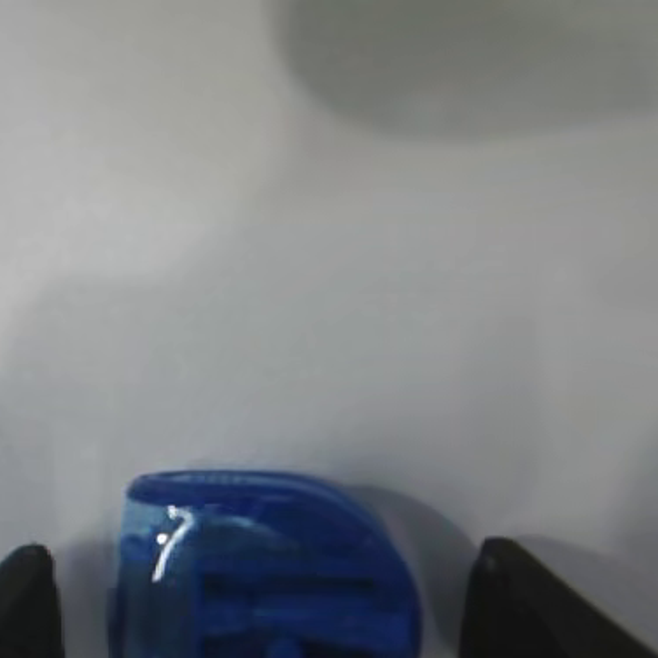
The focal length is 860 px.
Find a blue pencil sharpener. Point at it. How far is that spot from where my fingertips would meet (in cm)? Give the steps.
Where the fingertips would meet: pixel (256, 566), depth ≈ 12.1 cm
Blue pencil sharpener: pixel (266, 639), depth ≈ 11.1 cm
Forward = object depth - fingertip depth = 11.1 - 12.1 = -1.0 cm
Right of the fingertips ≈ 0.1 cm
Down from the fingertips ≈ 0.7 cm
Total distance = √(forward² + right² + down²) = √((-1.0)² + 0.1² + 0.7²) = 1.2 cm
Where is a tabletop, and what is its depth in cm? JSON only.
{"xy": [226, 261], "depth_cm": 12.7}
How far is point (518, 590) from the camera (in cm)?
10.0
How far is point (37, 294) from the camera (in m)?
0.128
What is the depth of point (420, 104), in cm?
12.7
